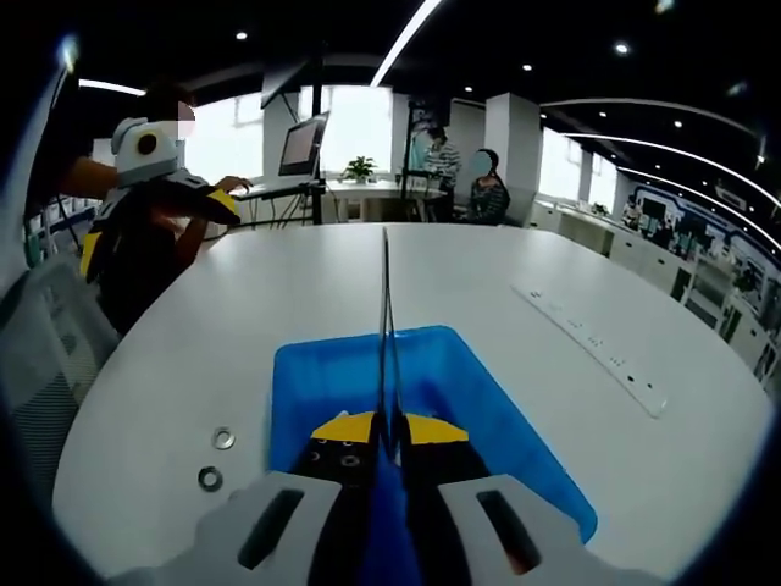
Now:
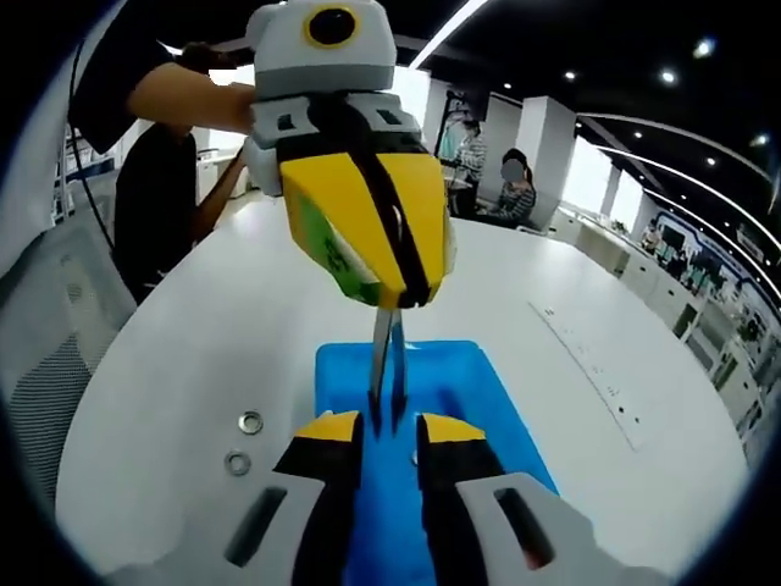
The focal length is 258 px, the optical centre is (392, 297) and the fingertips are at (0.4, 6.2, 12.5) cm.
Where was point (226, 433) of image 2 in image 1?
[201, 450]
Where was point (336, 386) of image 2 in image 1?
[304, 391]
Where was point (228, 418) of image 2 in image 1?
[203, 435]
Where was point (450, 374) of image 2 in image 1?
[427, 364]
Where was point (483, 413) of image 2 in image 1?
[467, 403]
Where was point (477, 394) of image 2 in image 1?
[458, 383]
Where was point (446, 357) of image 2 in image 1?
[421, 345]
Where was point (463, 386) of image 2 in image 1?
[441, 376]
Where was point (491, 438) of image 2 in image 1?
[475, 435]
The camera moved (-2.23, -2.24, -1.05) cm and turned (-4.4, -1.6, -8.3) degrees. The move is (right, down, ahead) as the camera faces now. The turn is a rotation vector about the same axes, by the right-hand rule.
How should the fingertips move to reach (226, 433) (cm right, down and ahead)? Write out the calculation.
Same point in image 1: (201, 450)
Lens distortion: too large to triangulate
Estimated depth ≈ 14.0 cm
Right of the camera ≈ -12.1 cm
Down from the camera ≈ 9.9 cm
Offset = (right, down, depth) - fingertips = (-12.1, 9.9, 14.0) - (0.4, 6.2, 12.5) = (-12.5, 3.7, 1.5) cm
Between the fingers? no
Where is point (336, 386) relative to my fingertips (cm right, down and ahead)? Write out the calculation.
Same point in image 1: (304, 391)
Lens distortion: too large to triangulate
Estimated depth ≈ 17.9 cm
Right of the camera ≈ -4.1 cm
Down from the camera ≈ 6.5 cm
Offset = (right, down, depth) - fingertips = (-4.1, 6.5, 17.9) - (0.4, 6.2, 12.5) = (-4.5, 0.3, 5.4) cm
Between the fingers? no
